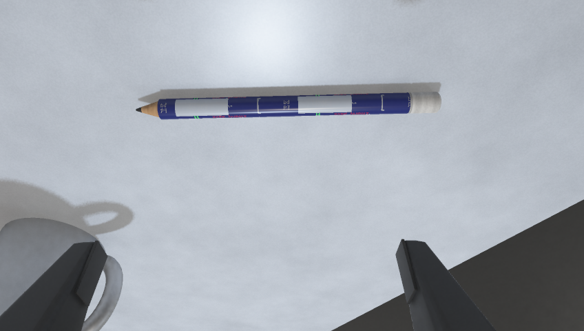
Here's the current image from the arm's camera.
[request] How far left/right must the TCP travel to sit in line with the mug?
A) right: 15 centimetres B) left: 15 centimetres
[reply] B
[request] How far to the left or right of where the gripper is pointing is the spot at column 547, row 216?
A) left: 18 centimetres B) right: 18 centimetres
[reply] B
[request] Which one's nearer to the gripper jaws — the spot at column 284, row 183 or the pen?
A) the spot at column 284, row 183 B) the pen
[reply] B
